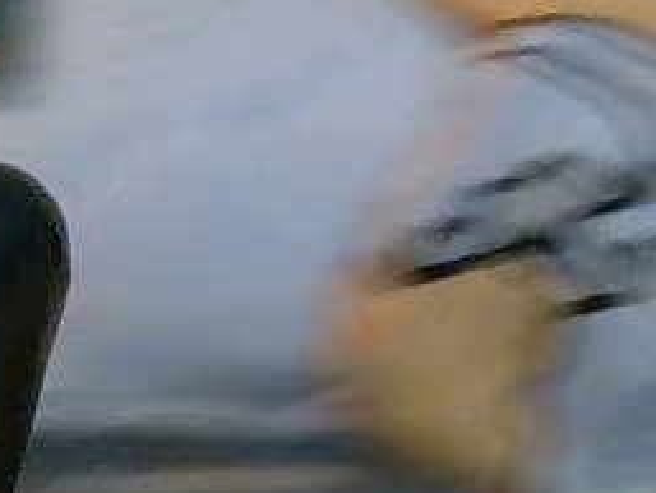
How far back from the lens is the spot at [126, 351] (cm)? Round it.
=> Its depth is about 36 cm.
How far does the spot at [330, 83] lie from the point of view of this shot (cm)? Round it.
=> That's 43 cm.
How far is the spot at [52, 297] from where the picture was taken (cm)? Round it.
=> 10 cm or so.
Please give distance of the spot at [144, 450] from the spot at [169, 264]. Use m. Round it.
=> They're about 0.07 m apart.
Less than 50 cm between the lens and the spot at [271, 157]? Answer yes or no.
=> yes
